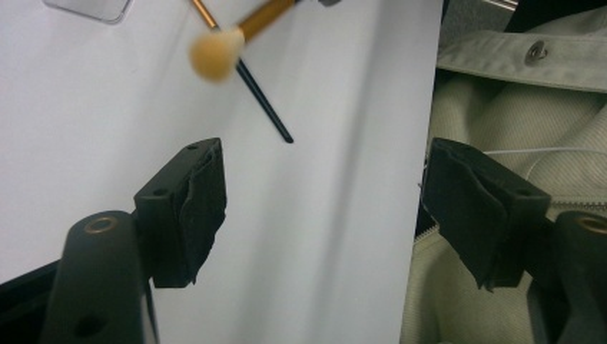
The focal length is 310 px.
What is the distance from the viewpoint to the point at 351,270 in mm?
214

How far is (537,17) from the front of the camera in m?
0.313

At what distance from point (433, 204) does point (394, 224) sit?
0.425 feet

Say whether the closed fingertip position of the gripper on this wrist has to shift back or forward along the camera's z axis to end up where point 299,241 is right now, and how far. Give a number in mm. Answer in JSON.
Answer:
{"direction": "forward", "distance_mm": 106}

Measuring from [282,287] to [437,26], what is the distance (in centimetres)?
25.7

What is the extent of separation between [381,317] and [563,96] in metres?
0.216

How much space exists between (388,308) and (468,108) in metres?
0.194

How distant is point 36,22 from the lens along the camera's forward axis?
0.757 feet

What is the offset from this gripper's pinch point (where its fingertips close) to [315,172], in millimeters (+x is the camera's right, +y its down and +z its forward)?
(4, 5, 120)

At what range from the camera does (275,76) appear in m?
0.244

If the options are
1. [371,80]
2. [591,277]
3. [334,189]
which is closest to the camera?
[591,277]

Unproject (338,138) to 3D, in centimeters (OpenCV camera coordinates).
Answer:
(2.7, -2.6, 23.8)

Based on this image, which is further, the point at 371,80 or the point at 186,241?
the point at 371,80

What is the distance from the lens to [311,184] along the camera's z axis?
22.6cm

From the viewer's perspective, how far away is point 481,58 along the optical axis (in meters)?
0.298

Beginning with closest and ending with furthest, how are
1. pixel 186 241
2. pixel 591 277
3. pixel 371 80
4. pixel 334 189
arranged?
pixel 591 277 < pixel 186 241 < pixel 334 189 < pixel 371 80

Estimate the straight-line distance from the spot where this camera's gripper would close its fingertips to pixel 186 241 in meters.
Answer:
0.050

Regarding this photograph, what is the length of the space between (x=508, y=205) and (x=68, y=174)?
0.245m

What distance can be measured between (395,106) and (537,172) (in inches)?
4.26

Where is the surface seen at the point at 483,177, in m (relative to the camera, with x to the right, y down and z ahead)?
(0.047, 0.001, 0.080)

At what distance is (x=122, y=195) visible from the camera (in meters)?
0.207

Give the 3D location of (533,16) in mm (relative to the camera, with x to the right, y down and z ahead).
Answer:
(236, -160, 316)

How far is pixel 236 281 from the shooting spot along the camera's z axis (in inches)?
7.97

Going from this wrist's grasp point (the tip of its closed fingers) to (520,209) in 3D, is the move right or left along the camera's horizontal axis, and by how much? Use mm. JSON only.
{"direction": "right", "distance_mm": 45}

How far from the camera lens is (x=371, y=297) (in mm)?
211

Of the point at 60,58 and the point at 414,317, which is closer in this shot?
the point at 60,58

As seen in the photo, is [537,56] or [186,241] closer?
[186,241]
